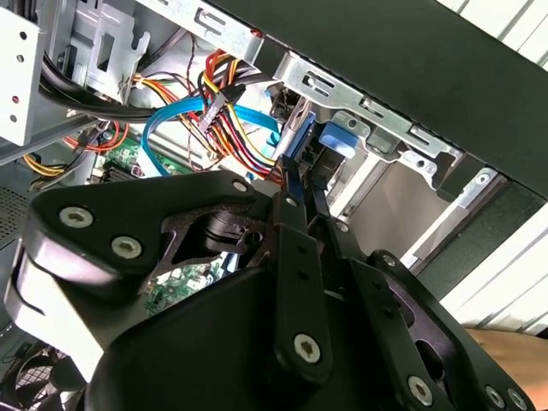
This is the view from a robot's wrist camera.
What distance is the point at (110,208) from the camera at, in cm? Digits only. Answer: 7.6
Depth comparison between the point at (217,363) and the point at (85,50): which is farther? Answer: point at (85,50)
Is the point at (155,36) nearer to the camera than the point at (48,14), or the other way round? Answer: point at (48,14)
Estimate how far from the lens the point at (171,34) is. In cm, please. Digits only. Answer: 28.2
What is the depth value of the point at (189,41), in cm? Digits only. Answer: 28.8
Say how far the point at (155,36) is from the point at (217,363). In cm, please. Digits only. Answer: 29.4
